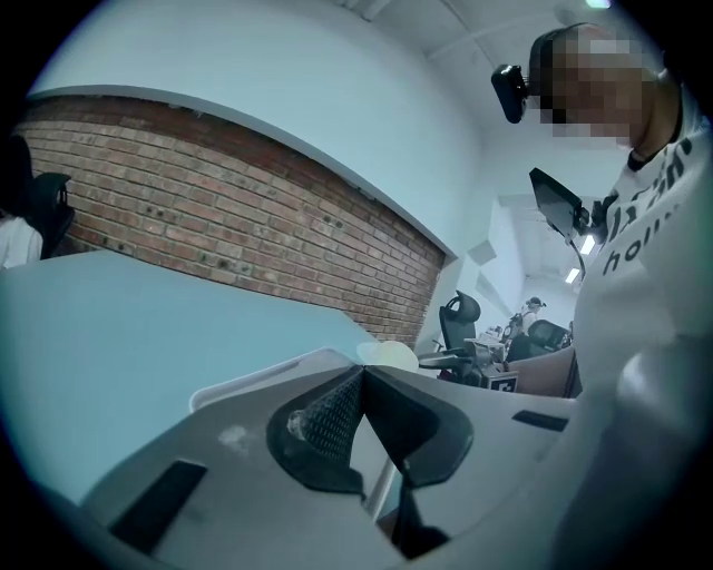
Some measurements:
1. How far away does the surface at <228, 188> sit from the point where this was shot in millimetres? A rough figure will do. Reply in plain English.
The camera is 545 millimetres from the surface at <228, 188>.
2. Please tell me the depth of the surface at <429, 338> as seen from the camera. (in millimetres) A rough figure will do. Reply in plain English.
Close to 1372 millimetres.
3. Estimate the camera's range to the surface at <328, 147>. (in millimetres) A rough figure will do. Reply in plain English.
Maybe 600 millimetres.
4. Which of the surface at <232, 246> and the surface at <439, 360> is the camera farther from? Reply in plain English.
The surface at <232, 246>, I'd say.
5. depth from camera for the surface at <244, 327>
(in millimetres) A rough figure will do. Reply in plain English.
Depth: 379 millimetres.
